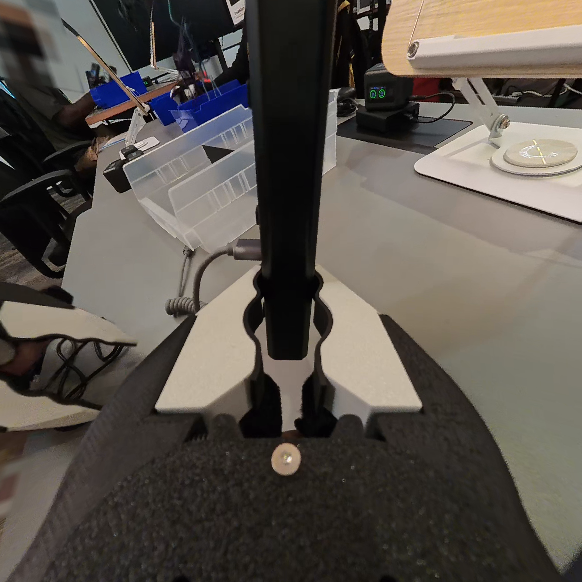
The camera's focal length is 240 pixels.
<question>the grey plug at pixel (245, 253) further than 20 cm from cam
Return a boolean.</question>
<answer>false</answer>
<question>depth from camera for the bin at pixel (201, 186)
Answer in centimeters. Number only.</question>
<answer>29.5</answer>
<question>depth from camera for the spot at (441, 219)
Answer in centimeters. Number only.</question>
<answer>26.9</answer>
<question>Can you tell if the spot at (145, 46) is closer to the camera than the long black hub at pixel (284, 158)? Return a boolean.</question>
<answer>false</answer>
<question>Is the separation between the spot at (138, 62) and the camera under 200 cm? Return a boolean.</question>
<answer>false</answer>
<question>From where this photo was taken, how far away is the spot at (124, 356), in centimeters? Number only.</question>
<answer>26.0</answer>
